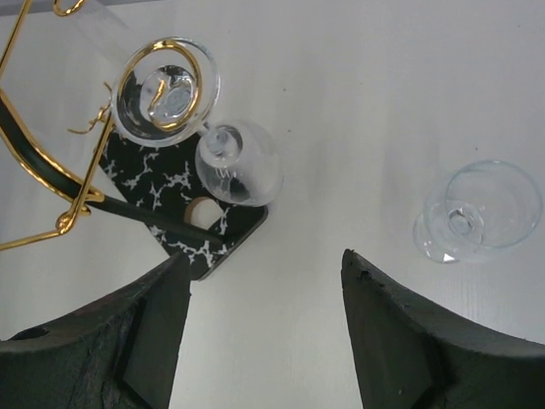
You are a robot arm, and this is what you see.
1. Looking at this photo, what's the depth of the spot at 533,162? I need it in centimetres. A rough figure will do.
44
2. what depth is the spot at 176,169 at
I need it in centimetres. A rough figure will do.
53
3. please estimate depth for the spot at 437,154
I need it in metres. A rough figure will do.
0.47
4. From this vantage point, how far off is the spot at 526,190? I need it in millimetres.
431
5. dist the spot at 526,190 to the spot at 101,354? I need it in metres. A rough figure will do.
0.48
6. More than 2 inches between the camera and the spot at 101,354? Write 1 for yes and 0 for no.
1
